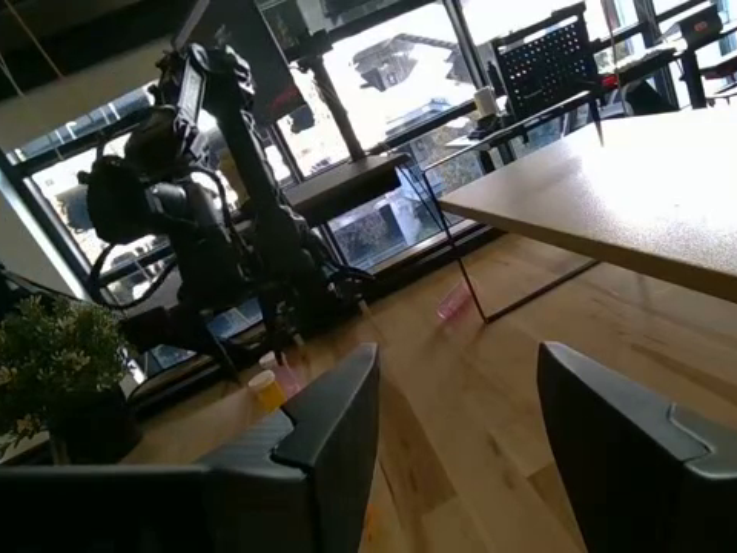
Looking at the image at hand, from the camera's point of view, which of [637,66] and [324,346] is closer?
[324,346]

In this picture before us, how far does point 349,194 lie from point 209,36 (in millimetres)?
547

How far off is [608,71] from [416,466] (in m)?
2.738

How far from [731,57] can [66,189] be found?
4635mm

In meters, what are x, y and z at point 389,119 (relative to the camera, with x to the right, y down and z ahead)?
(0.152, -1.104, 3.500)

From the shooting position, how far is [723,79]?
3486 millimetres

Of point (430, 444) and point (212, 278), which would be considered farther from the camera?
point (212, 278)

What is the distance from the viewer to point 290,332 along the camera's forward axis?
0.763 m

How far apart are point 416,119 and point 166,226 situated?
126.83 inches

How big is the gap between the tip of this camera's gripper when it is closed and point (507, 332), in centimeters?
41.1

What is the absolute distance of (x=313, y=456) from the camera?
0.201 ft

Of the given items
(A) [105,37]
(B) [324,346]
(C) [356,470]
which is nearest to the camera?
(C) [356,470]

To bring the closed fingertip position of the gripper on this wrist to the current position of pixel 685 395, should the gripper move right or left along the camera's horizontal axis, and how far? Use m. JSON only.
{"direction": "right", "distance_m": 0.192}

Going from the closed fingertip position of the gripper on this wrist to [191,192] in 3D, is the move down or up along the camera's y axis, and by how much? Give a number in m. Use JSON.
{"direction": "up", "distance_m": 0.099}

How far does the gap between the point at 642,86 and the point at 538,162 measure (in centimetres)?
348.3

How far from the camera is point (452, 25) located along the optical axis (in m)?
3.350

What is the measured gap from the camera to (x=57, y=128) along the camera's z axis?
10.568 ft

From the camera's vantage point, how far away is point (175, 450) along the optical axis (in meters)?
0.609

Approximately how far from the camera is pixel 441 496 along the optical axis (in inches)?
13.30

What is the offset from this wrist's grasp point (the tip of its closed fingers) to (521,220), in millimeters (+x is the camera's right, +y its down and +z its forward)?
(78, -55, 208)

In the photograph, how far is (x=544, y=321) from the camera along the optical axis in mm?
483

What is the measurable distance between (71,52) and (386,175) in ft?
9.539

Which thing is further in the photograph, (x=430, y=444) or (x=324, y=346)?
(x=324, y=346)

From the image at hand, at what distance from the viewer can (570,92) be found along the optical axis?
2300mm

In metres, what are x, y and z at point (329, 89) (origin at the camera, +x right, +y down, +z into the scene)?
(-0.114, -0.562, 1.518)

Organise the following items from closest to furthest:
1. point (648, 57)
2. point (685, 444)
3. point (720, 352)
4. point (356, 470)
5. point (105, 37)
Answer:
point (685, 444), point (356, 470), point (720, 352), point (648, 57), point (105, 37)

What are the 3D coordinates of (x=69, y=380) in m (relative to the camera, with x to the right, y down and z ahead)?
(-0.336, 0.117, 0.597)
